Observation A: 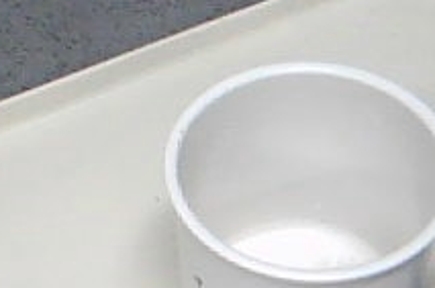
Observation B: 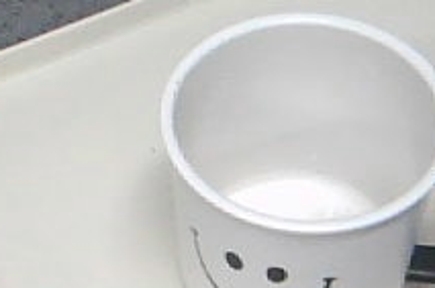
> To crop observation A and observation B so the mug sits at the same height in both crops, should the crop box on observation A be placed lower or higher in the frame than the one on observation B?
lower
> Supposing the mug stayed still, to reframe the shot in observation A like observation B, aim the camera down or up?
down
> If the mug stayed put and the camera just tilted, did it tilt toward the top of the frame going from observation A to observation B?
no
